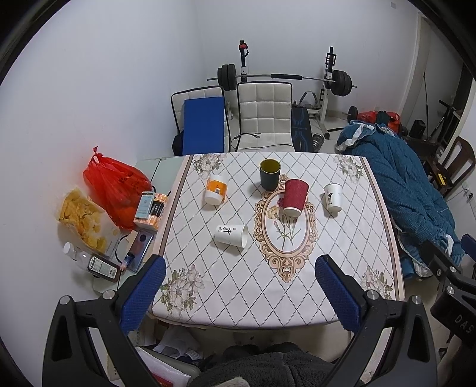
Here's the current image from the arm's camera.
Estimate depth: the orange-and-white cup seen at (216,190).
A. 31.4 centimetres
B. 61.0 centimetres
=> B
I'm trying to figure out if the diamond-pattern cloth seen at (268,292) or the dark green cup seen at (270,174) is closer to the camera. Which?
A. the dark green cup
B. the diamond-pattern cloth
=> B
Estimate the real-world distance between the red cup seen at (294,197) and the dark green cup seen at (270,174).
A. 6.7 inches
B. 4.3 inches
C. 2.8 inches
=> B
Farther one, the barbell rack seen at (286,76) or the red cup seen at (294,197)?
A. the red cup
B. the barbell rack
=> B
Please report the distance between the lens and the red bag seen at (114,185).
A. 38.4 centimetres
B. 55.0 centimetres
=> B
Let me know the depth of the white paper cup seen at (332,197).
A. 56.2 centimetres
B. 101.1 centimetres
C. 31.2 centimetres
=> A
